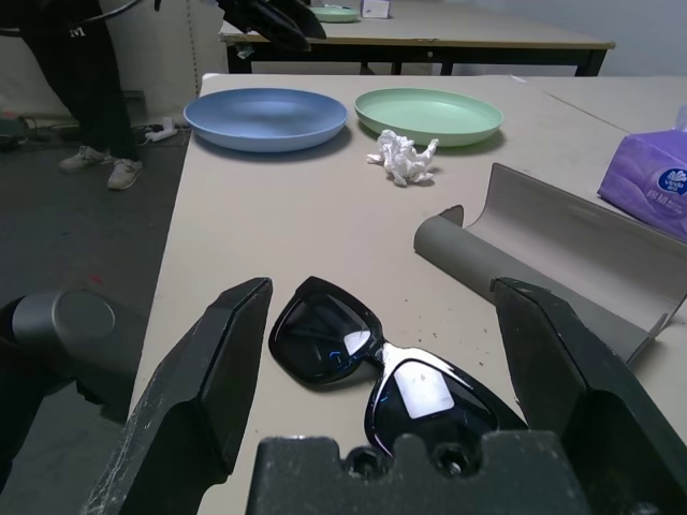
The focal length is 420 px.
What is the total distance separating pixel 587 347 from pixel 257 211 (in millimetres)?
285

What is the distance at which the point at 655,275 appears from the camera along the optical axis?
26.2cm

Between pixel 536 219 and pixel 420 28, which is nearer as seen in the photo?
pixel 536 219

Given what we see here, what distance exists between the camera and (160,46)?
6.959ft

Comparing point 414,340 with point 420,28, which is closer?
point 414,340

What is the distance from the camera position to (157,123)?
2.323 metres

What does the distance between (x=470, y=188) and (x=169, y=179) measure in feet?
5.976

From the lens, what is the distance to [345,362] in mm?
209

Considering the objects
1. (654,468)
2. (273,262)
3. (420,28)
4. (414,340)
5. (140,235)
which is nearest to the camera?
(654,468)

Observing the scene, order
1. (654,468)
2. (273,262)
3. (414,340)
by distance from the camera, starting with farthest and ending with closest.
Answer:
(273,262), (414,340), (654,468)

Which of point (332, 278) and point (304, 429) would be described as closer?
point (304, 429)

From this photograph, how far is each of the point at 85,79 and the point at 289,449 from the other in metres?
1.978

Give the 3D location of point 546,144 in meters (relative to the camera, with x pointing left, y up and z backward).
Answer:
(-0.257, 0.139, -0.519)

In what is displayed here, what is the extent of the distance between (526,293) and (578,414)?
33 mm

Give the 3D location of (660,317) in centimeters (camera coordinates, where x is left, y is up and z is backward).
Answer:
(-18.4, -3.5, -24.0)

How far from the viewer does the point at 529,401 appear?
9.8 centimetres

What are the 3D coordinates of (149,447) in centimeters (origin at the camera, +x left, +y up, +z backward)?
(3.0, -3.1, -6.7)

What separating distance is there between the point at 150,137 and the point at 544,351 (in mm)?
2490

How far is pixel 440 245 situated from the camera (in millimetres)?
293

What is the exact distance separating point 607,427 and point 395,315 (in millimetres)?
179

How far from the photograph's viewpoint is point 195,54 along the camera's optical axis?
2190mm

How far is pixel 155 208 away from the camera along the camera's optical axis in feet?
5.678

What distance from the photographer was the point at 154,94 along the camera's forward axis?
2.241 metres
